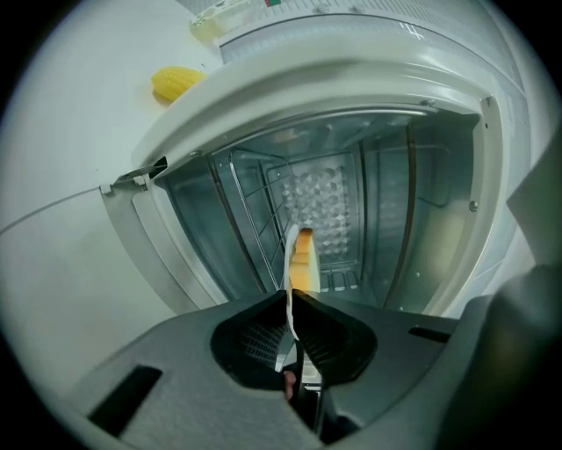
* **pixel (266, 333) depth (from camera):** 7 cm
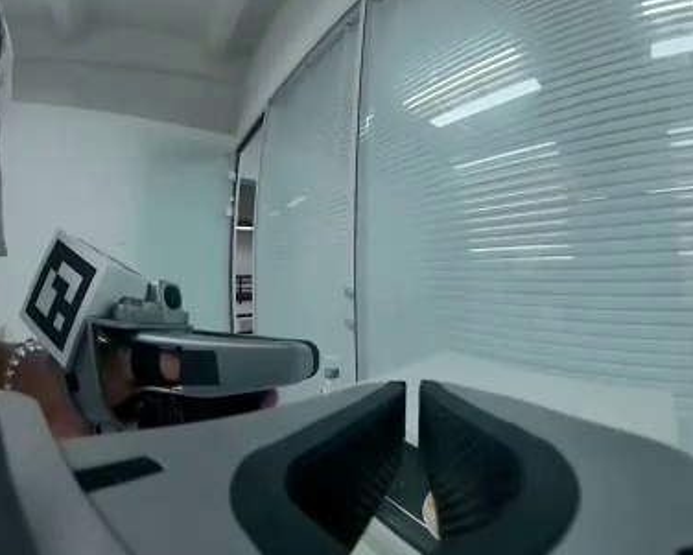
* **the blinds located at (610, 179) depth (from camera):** 29 cm
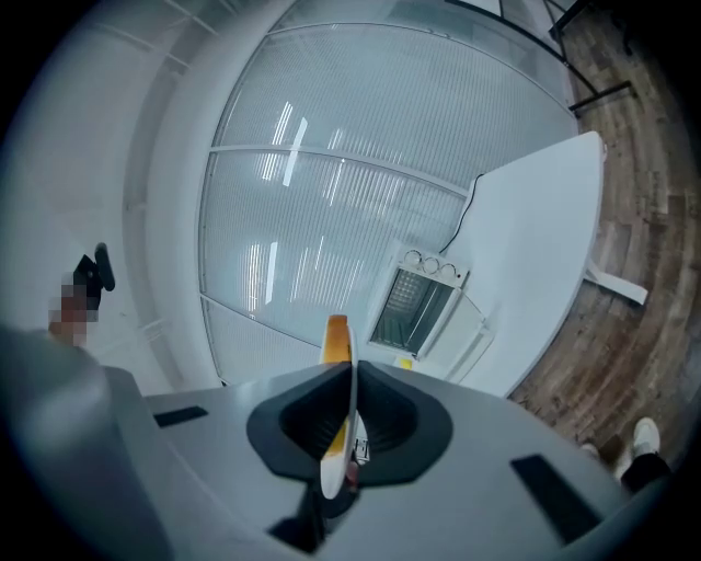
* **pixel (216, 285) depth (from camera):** 106 cm
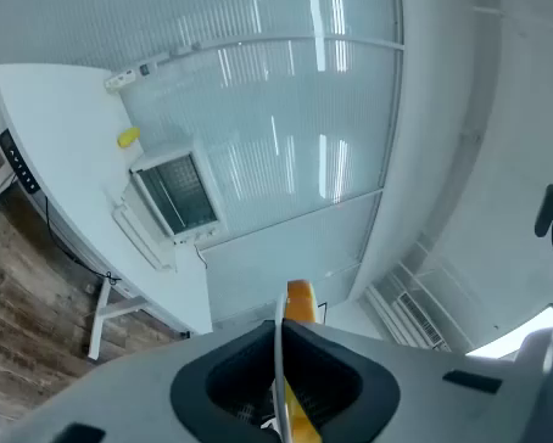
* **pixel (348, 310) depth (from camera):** 278 cm
